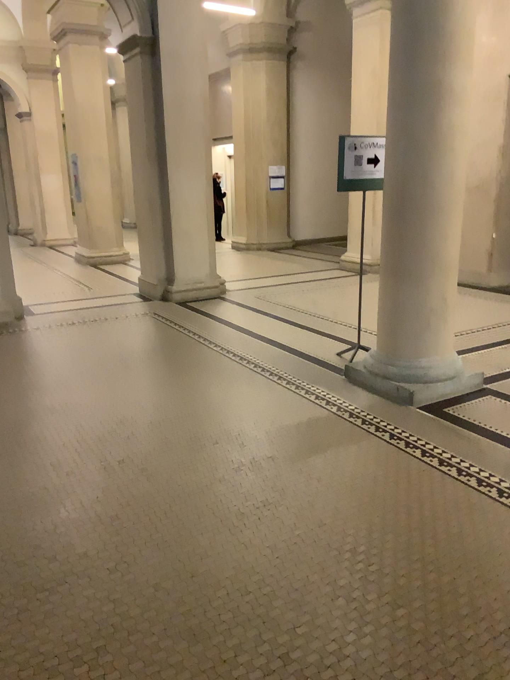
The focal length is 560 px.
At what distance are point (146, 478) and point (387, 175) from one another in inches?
99.7

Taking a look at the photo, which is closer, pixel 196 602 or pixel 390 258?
pixel 196 602

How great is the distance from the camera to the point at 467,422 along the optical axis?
3.53 metres

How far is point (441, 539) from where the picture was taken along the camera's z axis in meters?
2.43

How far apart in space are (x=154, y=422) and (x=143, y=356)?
1.29 meters

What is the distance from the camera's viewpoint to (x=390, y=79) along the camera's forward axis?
3686 millimetres

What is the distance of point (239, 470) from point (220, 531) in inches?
21.9

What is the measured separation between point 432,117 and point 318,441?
2.16 meters

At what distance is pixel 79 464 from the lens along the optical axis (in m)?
3.14

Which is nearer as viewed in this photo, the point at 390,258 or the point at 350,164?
the point at 390,258

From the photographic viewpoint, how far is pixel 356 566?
2283mm

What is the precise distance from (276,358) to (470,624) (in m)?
2.93

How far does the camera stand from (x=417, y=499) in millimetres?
2729

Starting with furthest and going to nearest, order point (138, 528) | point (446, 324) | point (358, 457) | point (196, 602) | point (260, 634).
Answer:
point (446, 324) → point (358, 457) → point (138, 528) → point (196, 602) → point (260, 634)

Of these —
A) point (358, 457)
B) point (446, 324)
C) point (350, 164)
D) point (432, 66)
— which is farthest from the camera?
point (350, 164)

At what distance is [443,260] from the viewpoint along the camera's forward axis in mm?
3820

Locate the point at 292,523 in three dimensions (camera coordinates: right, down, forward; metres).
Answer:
(0.17, 0.87, 2.58)

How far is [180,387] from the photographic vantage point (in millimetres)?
4188

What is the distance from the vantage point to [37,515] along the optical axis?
2.67m

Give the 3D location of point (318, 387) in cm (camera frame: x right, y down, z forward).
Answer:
(48, 41, 416)

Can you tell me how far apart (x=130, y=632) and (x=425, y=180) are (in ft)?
10.1

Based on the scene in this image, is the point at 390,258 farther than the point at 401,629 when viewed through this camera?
Yes

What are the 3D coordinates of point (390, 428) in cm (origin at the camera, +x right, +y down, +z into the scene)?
(85, 59, 351)
